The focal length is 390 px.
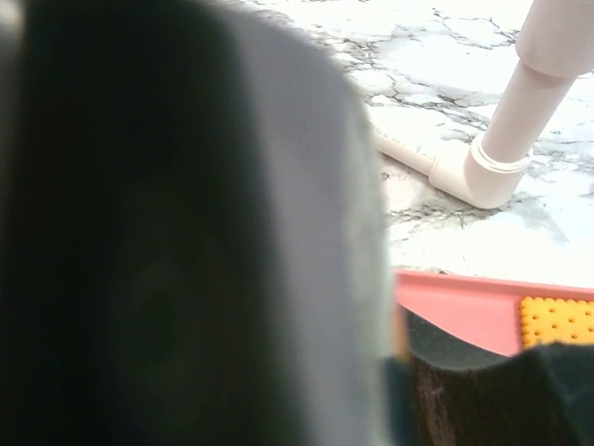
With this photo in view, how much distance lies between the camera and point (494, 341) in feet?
0.696

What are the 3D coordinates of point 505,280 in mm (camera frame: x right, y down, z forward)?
(121, 34, 223)

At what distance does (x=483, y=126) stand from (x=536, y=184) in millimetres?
60

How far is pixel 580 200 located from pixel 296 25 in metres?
0.293

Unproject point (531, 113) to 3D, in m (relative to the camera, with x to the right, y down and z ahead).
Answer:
(0.110, -0.052, 0.182)

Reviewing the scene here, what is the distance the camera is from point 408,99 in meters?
0.318

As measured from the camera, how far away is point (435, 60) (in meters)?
0.338

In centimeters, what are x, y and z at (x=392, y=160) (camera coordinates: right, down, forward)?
(7.1, -4.6, 28.8)

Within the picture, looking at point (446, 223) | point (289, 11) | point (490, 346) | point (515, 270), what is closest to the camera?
point (490, 346)

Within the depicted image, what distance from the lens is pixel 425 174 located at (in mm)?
264

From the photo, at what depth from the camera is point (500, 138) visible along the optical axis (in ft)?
0.671

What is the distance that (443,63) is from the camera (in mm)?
334

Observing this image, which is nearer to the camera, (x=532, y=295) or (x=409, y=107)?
(x=532, y=295)

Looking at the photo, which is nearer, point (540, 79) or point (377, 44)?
point (540, 79)

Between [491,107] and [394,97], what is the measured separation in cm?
7.5

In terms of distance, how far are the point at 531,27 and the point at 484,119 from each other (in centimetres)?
15.1

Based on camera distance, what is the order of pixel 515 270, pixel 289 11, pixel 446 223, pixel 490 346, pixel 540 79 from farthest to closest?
1. pixel 289 11
2. pixel 446 223
3. pixel 515 270
4. pixel 490 346
5. pixel 540 79

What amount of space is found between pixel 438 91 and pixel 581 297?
0.618 feet

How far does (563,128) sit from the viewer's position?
0.283 m

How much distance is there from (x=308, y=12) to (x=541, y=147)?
0.258 meters

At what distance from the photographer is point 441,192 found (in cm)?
26.9

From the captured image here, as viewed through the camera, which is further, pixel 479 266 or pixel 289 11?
pixel 289 11

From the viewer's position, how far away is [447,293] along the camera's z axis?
0.229m
